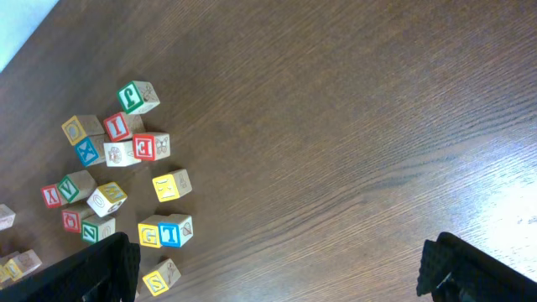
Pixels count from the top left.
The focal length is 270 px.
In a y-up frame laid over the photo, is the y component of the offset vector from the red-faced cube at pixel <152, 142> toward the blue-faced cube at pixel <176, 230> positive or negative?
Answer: Negative
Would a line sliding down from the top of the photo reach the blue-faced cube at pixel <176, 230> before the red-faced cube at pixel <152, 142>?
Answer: No
